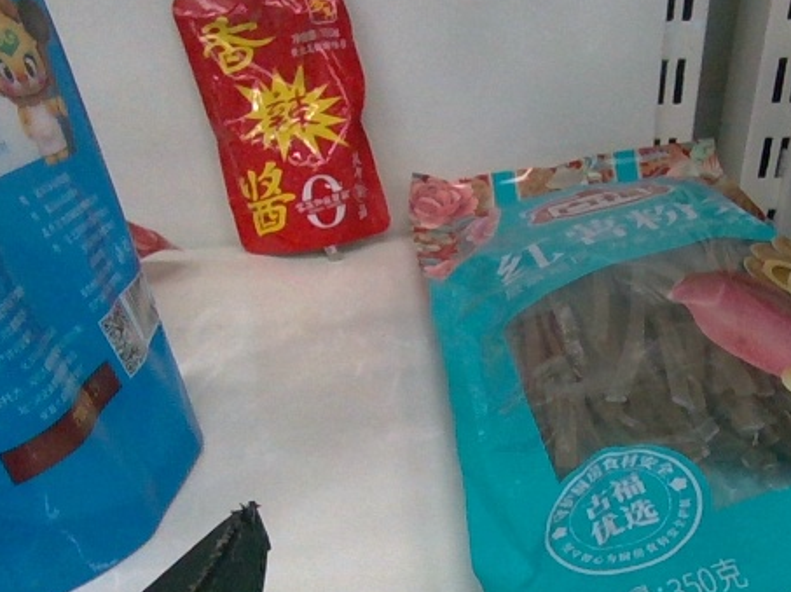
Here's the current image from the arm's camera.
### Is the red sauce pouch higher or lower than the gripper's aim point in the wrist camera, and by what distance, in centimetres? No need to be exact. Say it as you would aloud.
Up four centimetres.

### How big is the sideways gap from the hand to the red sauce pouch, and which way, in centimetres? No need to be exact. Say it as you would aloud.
Left thirteen centimetres.

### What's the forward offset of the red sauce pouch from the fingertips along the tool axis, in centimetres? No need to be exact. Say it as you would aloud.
Thirty-six centimetres.

